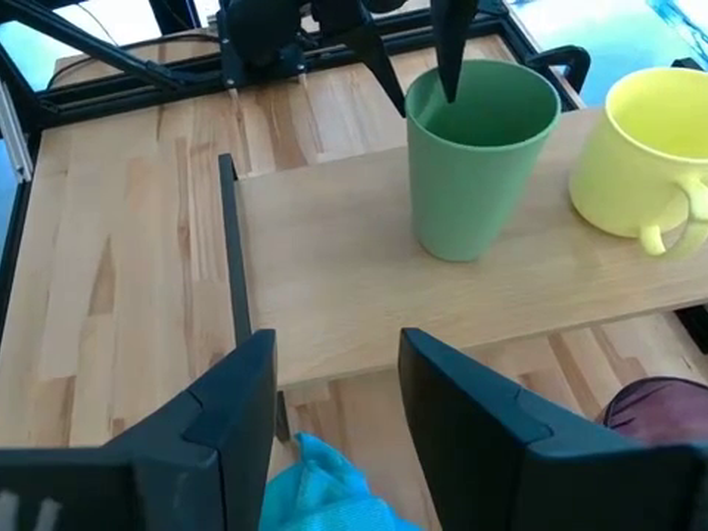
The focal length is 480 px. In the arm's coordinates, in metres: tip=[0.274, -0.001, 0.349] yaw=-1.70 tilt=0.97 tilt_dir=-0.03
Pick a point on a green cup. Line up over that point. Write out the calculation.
Green cup: at (463, 168)
Where the gripper would land: (369, 530)
Error right in the picture ≈ 0.072 m
Error up in the picture ≈ 0.162 m
Picture right, in the arm's axes = (cos(yaw), sin(yaw)) = (cos(-1.70), sin(-1.70)) = (-0.129, -0.992)
Picture up, in the arm's axes = (-sin(yaw), cos(yaw)) = (0.992, -0.129)
Move = error right × picture right + error up × picture up = 0.072 × (-0.129, -0.992) + 0.162 × (0.992, -0.129) = (0.151, -0.092) m
Target = tip + move = (0.274, -0.001) + (0.151, -0.092) = (0.425, -0.093) m
Distance to move = √(0.151² + (-0.092)²) = 0.177 m
Lined up to begin with (within 0.02 m)? 0.177 ≥ 0.02, so no
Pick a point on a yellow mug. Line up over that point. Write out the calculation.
Yellow mug: at (677, 132)
Where the gripper would land: (369, 530)
Error right in the picture ≈ 0.237 m
Error up in the picture ≈ 0.223 m
Picture right, in the arm's axes = (cos(yaw), sin(yaw)) = (cos(-1.70), sin(-1.70)) = (-0.129, -0.992)
Picture up, in the arm's axes = (-sin(yaw), cos(yaw)) = (0.992, -0.129)
Move = error right × picture right + error up × picture up = 0.237 × (-0.129, -0.992) + 0.223 × (0.992, -0.129) = (0.191, -0.264) m
Target = tip + move = (0.274, -0.001) + (0.191, -0.264) = (0.465, -0.265) m
Distance to move = √(0.191² + (-0.264)²) = 0.326 m
Lined up to begin with (within 0.02 m)? 0.326 ≥ 0.02, so no
